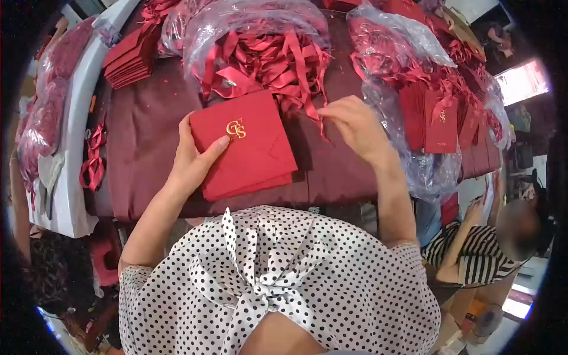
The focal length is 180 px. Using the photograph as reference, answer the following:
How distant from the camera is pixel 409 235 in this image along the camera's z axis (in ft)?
0.910

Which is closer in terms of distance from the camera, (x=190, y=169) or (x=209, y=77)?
(x=190, y=169)

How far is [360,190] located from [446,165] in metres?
0.299

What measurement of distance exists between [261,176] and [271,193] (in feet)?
0.216

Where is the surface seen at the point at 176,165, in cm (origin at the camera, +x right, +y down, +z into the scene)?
(-15.3, -1.6, 22.7)

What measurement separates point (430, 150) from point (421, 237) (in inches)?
22.29

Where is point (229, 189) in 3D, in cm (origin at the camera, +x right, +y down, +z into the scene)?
(-7.9, 1.8, 25.5)

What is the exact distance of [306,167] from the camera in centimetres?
32.2

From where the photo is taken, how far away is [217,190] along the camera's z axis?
252 millimetres

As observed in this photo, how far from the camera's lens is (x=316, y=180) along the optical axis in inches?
12.78

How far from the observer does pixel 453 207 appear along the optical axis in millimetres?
562

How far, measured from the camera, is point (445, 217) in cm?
56.7

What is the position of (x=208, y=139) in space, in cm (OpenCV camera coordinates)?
(-11.3, -5.6, 25.4)

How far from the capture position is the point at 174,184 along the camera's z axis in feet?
0.716

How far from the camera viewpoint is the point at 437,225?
1.925ft

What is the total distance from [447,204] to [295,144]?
0.806m

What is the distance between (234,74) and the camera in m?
0.253

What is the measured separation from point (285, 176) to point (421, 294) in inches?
9.84

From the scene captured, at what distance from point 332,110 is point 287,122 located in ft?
0.293
